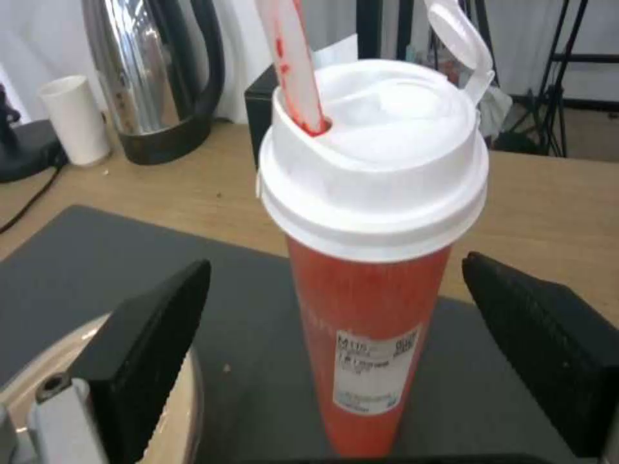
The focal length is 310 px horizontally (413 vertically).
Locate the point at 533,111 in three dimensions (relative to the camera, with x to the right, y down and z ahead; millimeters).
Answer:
(1515, -636, 2096)

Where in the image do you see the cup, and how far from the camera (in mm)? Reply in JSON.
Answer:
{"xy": [371, 316], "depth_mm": 129}

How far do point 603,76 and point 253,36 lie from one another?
8.605ft

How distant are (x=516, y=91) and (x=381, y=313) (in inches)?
109.98

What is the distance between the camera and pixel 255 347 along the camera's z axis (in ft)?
0.968

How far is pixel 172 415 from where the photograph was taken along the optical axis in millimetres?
192

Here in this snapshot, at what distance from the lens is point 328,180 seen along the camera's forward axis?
4.17 inches

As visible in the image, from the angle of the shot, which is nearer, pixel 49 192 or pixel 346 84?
pixel 346 84

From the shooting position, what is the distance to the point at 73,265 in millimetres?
382

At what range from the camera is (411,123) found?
0.112 metres

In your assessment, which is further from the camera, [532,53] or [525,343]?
[532,53]

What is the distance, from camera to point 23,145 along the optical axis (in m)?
0.553

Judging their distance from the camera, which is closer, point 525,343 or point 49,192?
point 525,343

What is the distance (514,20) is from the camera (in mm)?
2130

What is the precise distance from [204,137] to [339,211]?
511 millimetres

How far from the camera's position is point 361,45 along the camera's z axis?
1.868 ft

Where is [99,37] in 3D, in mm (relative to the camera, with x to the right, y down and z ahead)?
(-302, -214, 442)

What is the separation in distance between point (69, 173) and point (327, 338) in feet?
1.895
